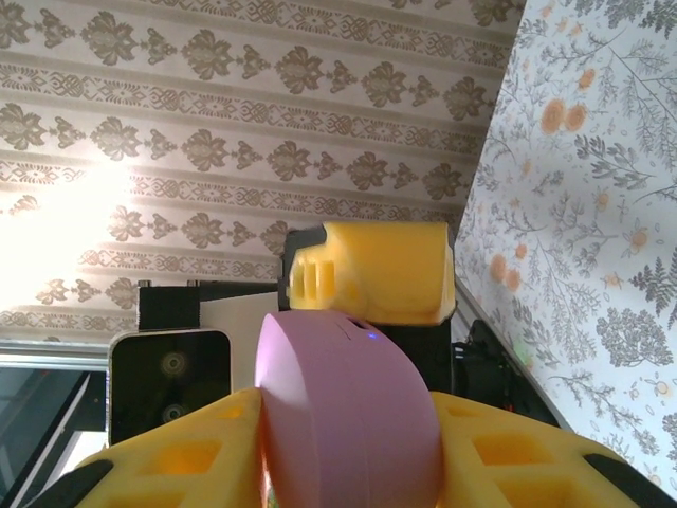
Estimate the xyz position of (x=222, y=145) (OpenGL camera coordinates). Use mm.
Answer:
(-192, 174, -665)

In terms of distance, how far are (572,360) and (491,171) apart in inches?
11.77

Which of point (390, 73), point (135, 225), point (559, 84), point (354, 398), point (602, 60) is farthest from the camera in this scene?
point (135, 225)

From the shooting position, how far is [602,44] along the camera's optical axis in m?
0.411

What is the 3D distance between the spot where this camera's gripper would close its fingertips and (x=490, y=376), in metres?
0.460

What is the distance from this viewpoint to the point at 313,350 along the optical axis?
0.249 feet

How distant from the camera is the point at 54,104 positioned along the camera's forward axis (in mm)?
611

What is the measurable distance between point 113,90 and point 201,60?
140 mm

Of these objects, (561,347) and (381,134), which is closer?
(561,347)

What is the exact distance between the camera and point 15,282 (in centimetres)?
73.2

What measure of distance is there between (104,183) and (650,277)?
73.7 cm

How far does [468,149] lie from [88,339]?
0.795 m

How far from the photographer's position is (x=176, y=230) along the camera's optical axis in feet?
2.359

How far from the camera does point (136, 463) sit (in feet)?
0.208

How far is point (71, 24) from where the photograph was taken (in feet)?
1.868

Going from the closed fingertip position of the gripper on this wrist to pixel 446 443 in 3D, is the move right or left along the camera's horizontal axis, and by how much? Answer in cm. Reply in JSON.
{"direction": "right", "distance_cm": 1.7}

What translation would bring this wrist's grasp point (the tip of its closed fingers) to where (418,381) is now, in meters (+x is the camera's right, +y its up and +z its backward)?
(0.013, 0.012, 0.017)

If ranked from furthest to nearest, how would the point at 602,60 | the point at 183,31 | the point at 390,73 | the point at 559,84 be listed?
the point at 390,73 > the point at 183,31 > the point at 559,84 > the point at 602,60

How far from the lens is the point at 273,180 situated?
70.0 cm

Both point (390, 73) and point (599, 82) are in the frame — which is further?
point (390, 73)

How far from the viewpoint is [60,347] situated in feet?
2.583

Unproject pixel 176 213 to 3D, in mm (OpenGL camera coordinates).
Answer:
(-284, 69, -706)

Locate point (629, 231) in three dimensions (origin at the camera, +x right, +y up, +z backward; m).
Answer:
(0.255, 0.020, -0.361)

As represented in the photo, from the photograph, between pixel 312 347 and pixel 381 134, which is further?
pixel 381 134

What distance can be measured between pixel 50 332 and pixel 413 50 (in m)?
0.827

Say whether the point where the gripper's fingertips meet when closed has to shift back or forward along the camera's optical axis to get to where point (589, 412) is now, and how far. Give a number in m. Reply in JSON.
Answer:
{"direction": "forward", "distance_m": 0.294}

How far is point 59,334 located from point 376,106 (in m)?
0.726
